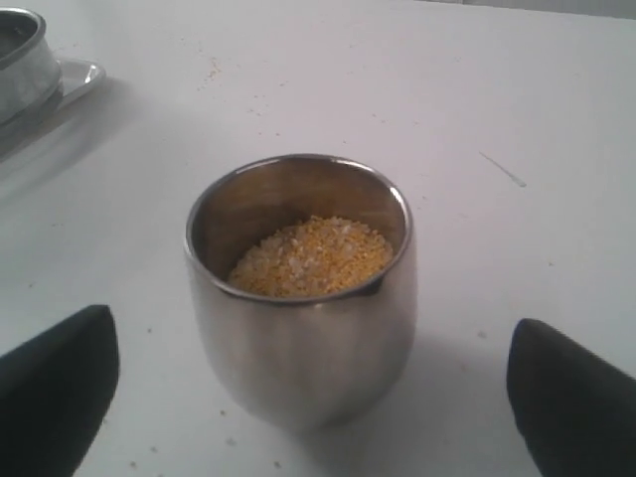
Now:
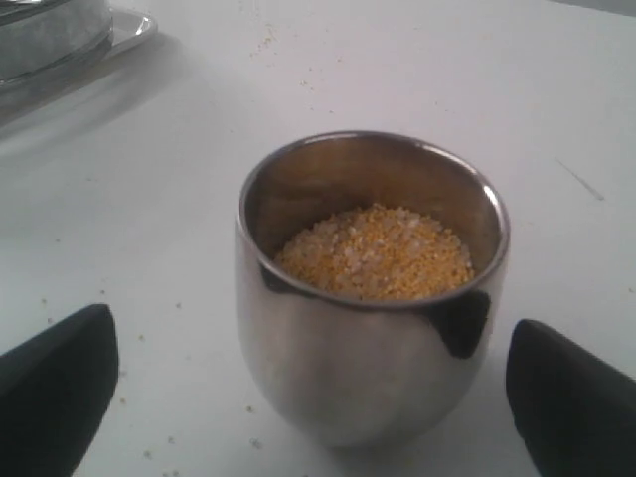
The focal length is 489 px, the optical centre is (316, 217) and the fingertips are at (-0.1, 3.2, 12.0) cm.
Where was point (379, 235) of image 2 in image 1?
[317, 242]
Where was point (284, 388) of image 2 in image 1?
[248, 387]
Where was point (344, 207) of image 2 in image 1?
[287, 222]
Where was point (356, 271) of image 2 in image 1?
[300, 277]
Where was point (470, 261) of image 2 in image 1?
[393, 255]
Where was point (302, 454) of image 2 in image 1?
[273, 443]
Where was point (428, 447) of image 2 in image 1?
[385, 420]
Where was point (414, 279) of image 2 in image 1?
[348, 277]
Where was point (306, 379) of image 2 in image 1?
[264, 374]
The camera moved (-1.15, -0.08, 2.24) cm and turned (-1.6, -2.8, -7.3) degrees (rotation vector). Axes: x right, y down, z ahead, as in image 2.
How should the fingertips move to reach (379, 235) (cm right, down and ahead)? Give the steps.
Same point in image 1: (317, 242)
Lens distortion: small
Without the rotation = (317, 242) rotated by (1.6, 2.8, 7.3) degrees = (339, 230)
Parallax in x = 339 - 379 = -40 px
Pixels from centre = 339 - 316 = 23 px
Depth = (focal length * move right - pixels from centre * move ahead) / parallax = (489 * (-1.15) - 23 * 2.24) / (-40) = (-562.35 - 51.52) / (-40) = -613.87 / (-40) = 15.3 cm
Right of the camera = (x - centre x) * depth / focal length = (379 - 316) * 15.3 / 489 = 2.0 cm
Down from the camera = (y - centre y) * depth / focal length = (235 - 217) * 15.3 / 489 = 0.6 cm
Offset = (right, down, depth) - fingertips = (2.0, 0.6, 15.3) - (-0.1, 3.2, 12.0) = (2.1, -2.6, 3.3) cm
Between the fingers? no
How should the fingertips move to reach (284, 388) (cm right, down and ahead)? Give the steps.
Same point in image 1: (248, 387)
Lens distortion: small
Without the rotation = (248, 387) rotated by (1.6, 2.8, 7.3) degrees = (253, 362)
Parallax in x = 253 - 284 = -31 px
Pixels from centre = 253 - 316 = -63 px
Depth = (focal length * move right - pixels from centre * move ahead) / parallax = (489 * (-1.15) - (-63) * 2.24) / (-31) = (-562.35 - (-141.12)) / (-31) = -421.23 / (-31) = 13.6 cm
Right of the camera = (x - centre x) * depth / focal length = (284 - 316) * 13.6 / 489 = -0.9 cm
Down from the camera = (y - centre y) * depth / focal length = (388 - 217) * 13.6 / 489 = 4.8 cm
Offset = (right, down, depth) - fingertips = (-0.9, 4.8, 13.6) - (-0.1, 3.2, 12.0) = (-0.8, 1.6, 1.6) cm
Between the fingers? no
